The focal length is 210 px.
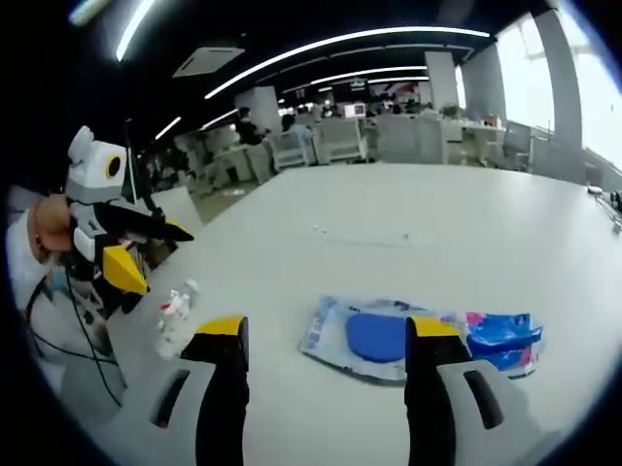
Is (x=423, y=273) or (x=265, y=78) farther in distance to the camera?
(x=265, y=78)

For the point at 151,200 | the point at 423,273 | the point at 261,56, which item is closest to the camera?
the point at 423,273

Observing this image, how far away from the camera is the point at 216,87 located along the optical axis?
364.9 cm

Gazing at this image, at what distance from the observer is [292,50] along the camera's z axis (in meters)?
2.829

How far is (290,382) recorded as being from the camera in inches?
8.53

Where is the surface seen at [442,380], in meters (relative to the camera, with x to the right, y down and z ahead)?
(0.036, 0.046, 0.040)

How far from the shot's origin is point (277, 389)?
208 millimetres

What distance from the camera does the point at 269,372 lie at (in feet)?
0.764

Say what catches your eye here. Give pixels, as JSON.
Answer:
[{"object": "blue packet", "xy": [505, 334]}, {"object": "clear packet", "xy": [364, 337]}, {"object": "small clear plastic bottle", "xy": [176, 309]}]

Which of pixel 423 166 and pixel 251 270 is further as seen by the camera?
pixel 423 166

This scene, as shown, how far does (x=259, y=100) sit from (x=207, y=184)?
2.629m

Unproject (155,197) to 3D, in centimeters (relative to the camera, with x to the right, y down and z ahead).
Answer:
(-196.0, -34.5, 181.5)

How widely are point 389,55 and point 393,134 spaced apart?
4.519m

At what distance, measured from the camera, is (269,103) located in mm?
4770

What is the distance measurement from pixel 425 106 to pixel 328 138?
3795 mm

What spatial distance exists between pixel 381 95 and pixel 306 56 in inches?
85.96

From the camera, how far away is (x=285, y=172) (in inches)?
44.83

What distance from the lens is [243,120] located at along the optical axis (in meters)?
3.117
